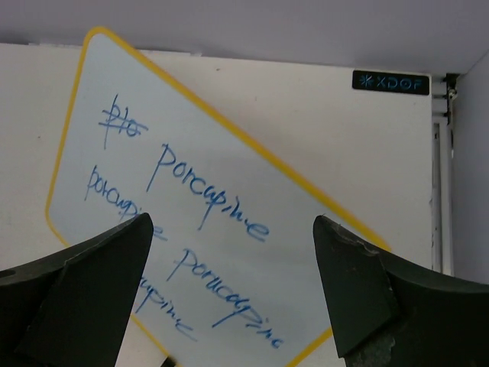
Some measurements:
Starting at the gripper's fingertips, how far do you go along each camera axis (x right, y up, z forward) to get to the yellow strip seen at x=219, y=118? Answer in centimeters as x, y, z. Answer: [-1.4, 7.4, 9.7]
